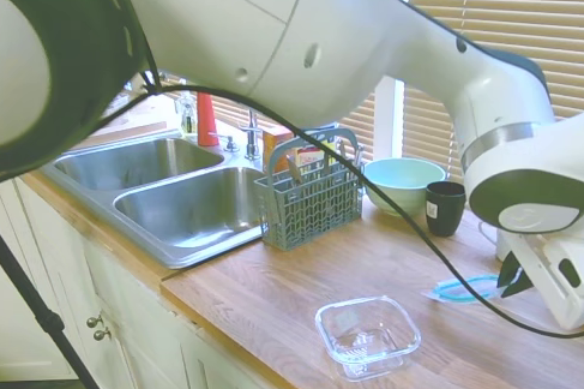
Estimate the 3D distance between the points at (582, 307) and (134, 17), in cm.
47.7
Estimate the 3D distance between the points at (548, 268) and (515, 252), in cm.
7.2
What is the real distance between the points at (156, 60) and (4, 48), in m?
0.095
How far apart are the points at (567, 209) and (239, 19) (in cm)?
30.5
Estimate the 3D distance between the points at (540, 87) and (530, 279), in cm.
25.0
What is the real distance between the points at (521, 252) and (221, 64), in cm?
44.2
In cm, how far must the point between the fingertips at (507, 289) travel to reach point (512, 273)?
5.3
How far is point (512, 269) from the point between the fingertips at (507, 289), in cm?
5.8
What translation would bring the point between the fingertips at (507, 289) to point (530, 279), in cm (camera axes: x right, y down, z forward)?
0.2, -2.0, -8.1
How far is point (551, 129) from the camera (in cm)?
39.6
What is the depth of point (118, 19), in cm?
21.8
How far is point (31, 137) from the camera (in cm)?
20.0
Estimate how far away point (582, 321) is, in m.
0.527
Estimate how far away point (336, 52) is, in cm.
27.5
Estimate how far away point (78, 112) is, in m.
0.210
